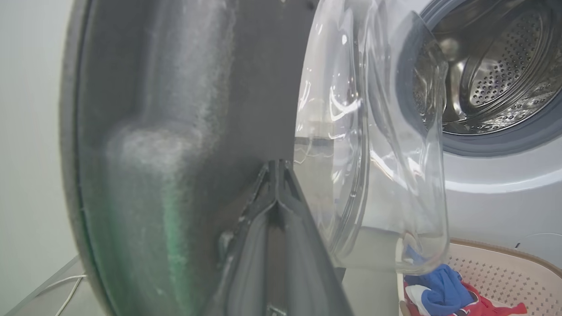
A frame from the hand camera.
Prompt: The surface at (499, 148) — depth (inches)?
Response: It's about 17.4 in away.

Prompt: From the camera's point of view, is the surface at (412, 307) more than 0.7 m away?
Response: nope

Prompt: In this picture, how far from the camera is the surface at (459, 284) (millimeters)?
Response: I'd estimate 401 mm.

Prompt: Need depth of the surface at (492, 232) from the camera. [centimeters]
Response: Around 51.6 cm.

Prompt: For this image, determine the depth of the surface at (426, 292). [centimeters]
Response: Around 38.0 cm.

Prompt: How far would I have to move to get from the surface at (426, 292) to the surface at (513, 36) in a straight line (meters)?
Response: Straight line: 0.749 m.

